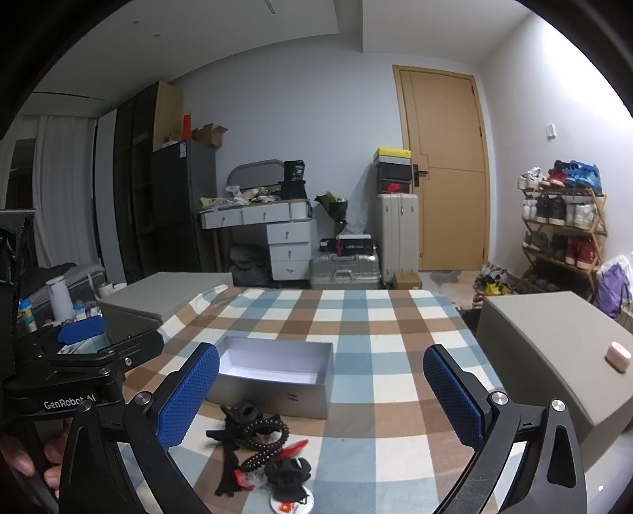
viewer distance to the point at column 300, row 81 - 184.4 cm
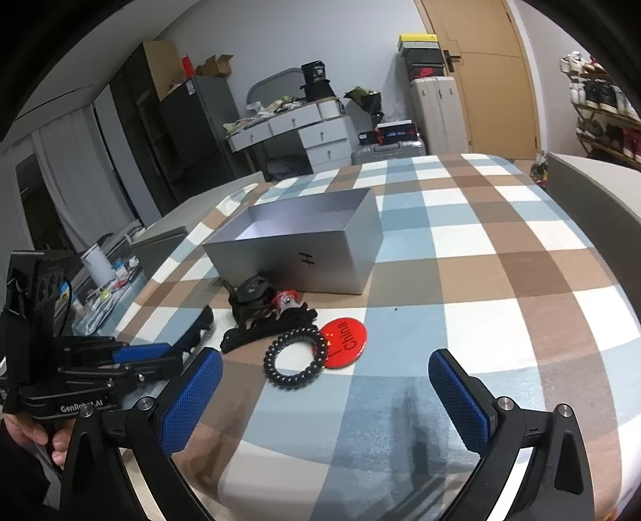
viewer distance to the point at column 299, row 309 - 20.3 cm
